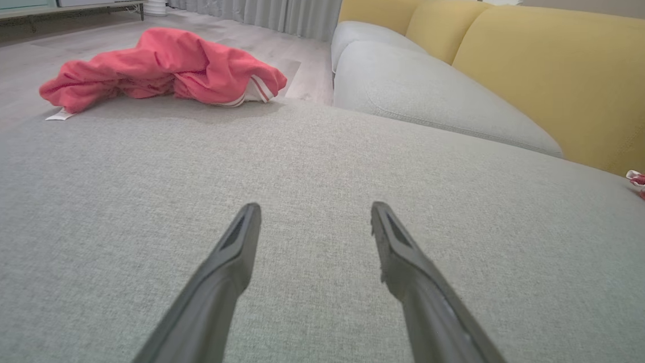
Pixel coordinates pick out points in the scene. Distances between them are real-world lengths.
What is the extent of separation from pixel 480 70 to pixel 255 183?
4.547ft

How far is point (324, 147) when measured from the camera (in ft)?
1.053

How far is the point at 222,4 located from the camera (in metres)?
3.339

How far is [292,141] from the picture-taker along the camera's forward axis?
316 mm

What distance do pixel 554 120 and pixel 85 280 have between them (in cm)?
108.2

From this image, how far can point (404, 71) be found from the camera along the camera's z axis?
2.973 feet

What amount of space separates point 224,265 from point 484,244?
24.1 cm

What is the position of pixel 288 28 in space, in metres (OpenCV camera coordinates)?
(-0.418, -1.900, 3.458)

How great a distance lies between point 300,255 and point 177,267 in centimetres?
8.1

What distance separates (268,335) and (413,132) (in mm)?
357

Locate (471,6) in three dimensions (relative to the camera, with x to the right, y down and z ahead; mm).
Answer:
(836, -987, 1568)

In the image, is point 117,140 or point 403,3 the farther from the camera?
point 403,3

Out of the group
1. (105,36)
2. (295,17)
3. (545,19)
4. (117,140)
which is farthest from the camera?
(295,17)

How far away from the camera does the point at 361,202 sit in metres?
0.253

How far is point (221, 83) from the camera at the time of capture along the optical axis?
1.067 feet

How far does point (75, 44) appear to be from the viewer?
1572 mm

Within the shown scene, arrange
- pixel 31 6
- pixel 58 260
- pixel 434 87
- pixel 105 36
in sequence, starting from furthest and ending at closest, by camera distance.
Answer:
pixel 105 36 → pixel 31 6 → pixel 434 87 → pixel 58 260

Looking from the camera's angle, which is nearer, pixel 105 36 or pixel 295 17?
pixel 105 36

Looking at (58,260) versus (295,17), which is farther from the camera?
(295,17)

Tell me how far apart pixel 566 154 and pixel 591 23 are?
40.6 cm

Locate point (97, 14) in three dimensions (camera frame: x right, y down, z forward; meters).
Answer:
(-1.956, -1.460, 2.299)

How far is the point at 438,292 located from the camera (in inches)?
2.63

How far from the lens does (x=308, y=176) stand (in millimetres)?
268
